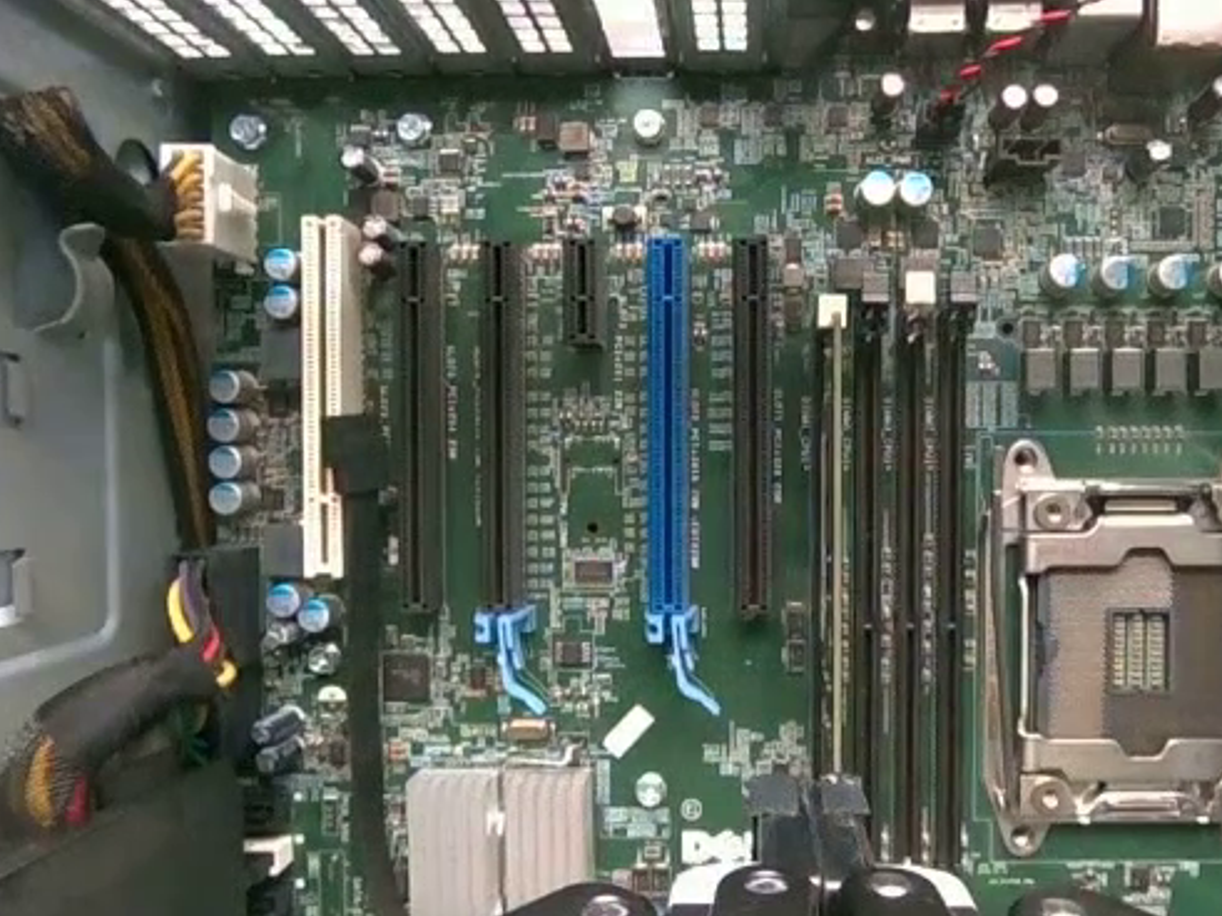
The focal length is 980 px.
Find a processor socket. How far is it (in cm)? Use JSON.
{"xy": [1136, 628], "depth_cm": 24.1}
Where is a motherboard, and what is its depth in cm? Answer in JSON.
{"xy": [1026, 369], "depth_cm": 23.7}
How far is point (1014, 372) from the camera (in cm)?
24.2
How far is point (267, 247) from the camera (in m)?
0.24
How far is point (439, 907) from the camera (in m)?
0.24
